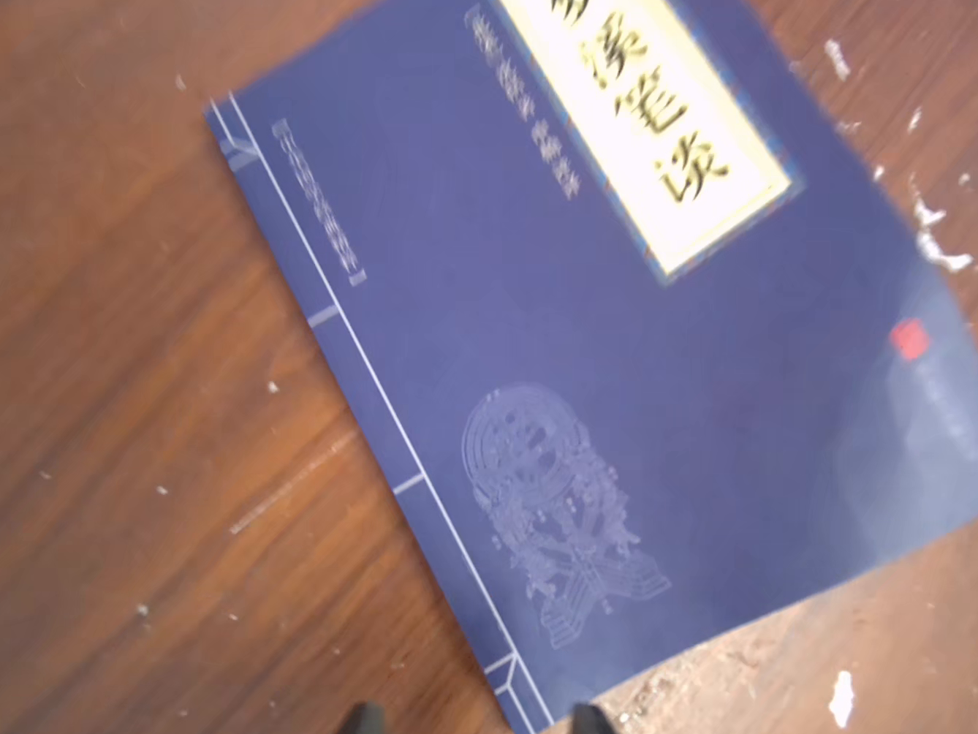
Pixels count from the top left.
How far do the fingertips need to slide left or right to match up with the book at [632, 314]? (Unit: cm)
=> right by 4 cm
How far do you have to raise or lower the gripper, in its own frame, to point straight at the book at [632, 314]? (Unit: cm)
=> up by 5 cm
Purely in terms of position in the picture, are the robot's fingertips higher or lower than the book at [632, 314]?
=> lower
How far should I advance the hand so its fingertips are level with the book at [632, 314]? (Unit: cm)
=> 7 cm
